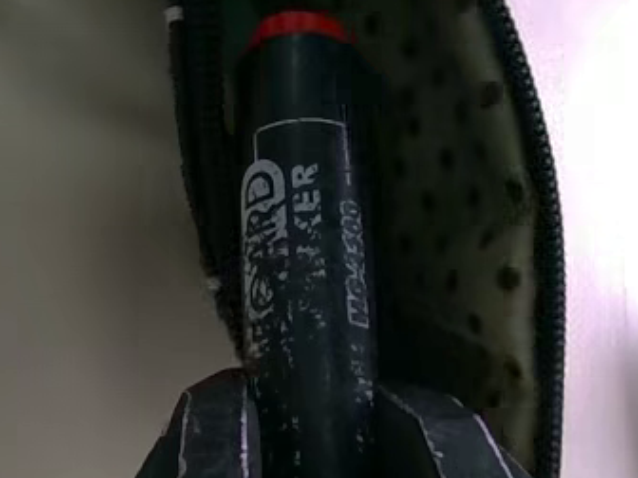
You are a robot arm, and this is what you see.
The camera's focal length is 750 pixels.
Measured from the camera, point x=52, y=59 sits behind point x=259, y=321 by seventy-eight millimetres.
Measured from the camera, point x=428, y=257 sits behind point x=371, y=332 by twenty-six millimetres.
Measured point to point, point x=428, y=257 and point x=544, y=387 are thirty millimetres apart.
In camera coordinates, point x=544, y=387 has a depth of one hundred four millimetres.
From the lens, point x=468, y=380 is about one hundred sixteen millimetres away.
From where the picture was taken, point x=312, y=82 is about one hundred ten millimetres away.
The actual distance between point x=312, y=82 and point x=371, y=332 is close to thirty-seven millimetres.
